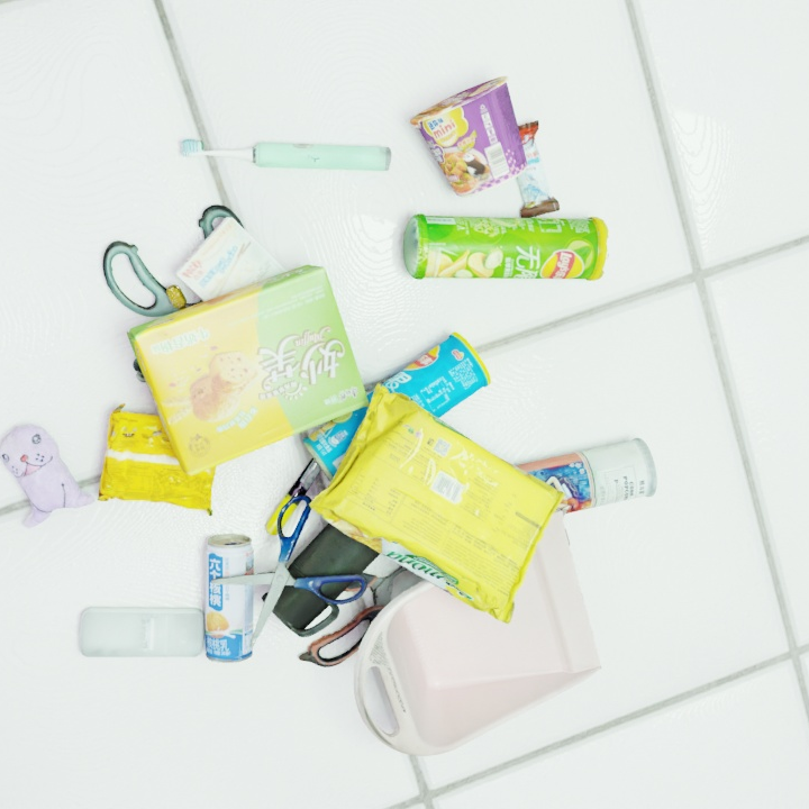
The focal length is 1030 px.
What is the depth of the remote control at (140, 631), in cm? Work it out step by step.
Edges: (78, 631), (204, 631)
True span across the view: about 14.1 cm
Span in pixels = 204 - 78 = 126 px
Distance from the camera = focal length * true span / span in pixels = 1030 * 14.1 / 126 = 115.3 cm
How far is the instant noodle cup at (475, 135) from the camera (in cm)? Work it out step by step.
Edges: (410, 122), (506, 79)
True span across the view: about 11.2 cm
Span in pixels = sqrt((506 - 410)^2 + (122 - 79)^2) = 105 px
Distance from the camera = focal length * true span / span in pixels = 1030 * 11.2 / 105 = 109.9 cm
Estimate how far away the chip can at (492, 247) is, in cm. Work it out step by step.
Edges: (402, 245), (606, 248)
True span across the view: about 22.5 cm
Span in pixels = sqrt((606 - 402)^2 + (248 - 245)^2) = 204 px
Distance from the camera = focal length * true span / span in pixels = 1030 * 22.5 / 204 = 113.6 cm
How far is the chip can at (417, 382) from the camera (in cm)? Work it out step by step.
Edges: (316, 463), (478, 355)
True span across the view: about 21.6 cm
Span in pixels = sqrt((478 - 316)^2 + (463 - 355)^2) = 195 px
Distance from the camera = focal length * true span / span in pixels = 1030 * 21.6 / 195 = 114.1 cm
